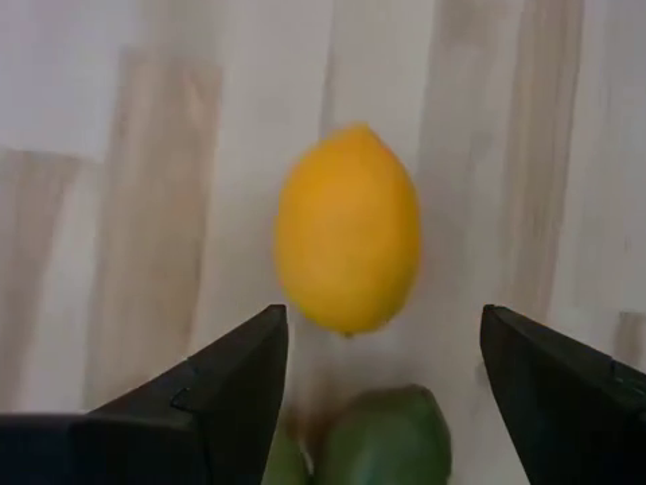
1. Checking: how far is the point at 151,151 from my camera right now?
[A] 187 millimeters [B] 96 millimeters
A
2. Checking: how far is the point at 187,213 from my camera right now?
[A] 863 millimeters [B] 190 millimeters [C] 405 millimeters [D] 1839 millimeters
B
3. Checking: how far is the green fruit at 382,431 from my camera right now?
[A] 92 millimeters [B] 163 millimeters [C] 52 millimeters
B
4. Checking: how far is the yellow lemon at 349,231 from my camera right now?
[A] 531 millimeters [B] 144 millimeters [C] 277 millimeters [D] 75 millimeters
B
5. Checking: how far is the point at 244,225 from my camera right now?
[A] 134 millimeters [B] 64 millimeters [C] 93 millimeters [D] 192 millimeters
D
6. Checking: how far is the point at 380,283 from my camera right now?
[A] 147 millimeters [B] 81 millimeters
A
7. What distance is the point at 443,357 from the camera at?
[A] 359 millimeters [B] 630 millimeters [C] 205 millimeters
C
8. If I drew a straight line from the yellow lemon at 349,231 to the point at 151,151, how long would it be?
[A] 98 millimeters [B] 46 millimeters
A
